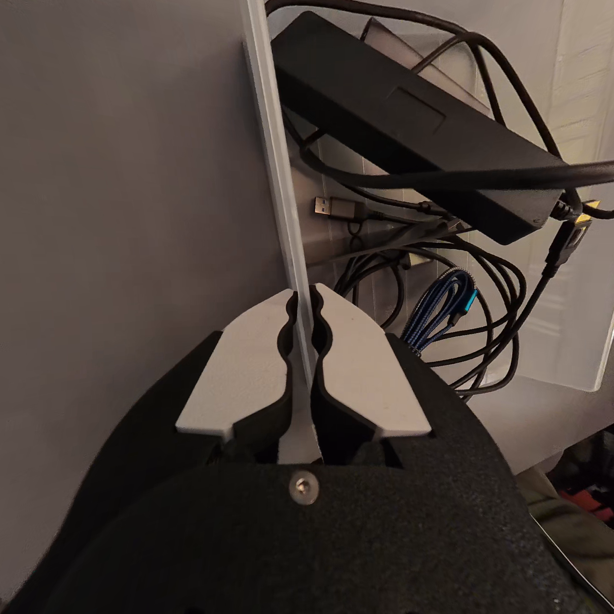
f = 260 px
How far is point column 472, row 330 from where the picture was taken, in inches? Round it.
10

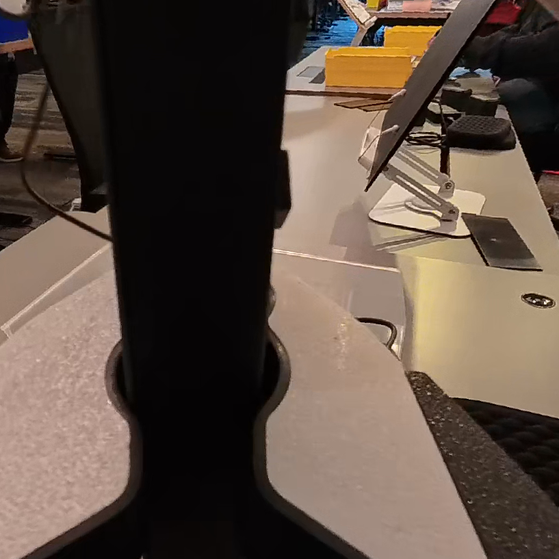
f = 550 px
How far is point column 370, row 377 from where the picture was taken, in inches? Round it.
4

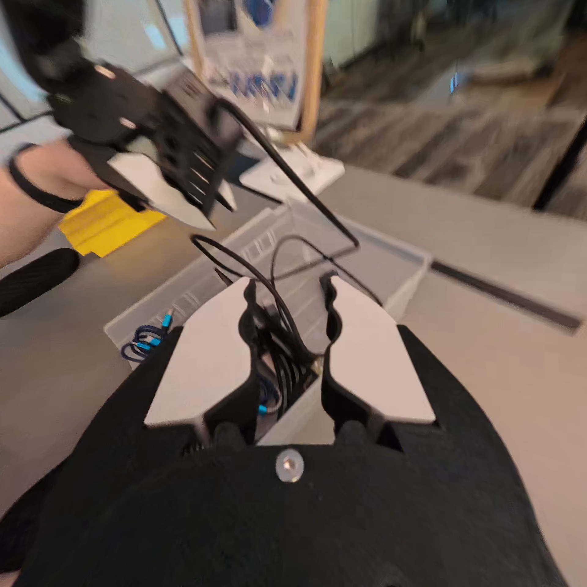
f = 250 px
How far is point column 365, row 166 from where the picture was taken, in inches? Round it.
75

